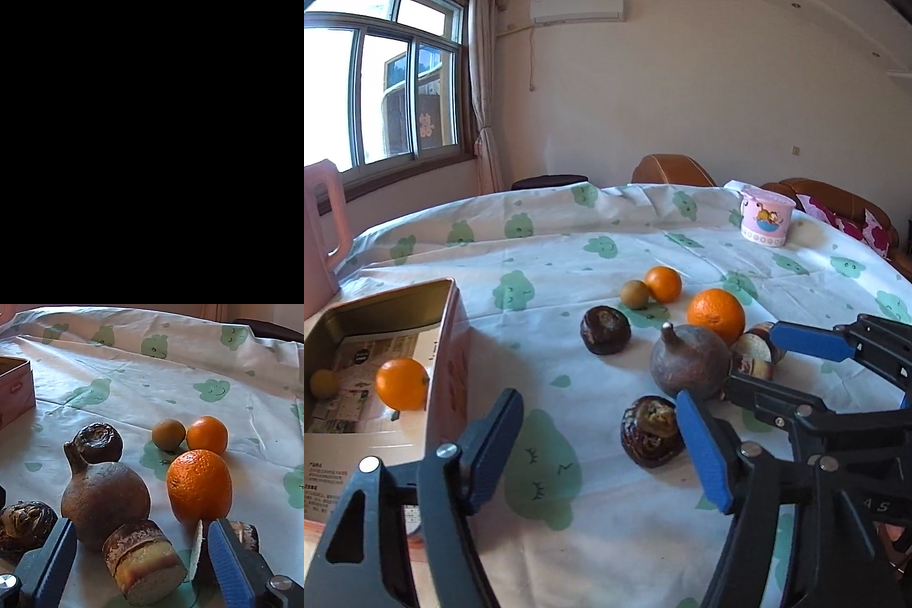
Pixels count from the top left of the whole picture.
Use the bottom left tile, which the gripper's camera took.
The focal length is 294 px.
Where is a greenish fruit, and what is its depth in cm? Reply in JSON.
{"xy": [168, 435], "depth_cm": 23.1}
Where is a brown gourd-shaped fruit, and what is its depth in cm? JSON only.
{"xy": [105, 500], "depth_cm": 13.6}
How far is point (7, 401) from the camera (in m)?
0.257
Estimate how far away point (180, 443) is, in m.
0.234
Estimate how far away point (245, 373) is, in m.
0.386
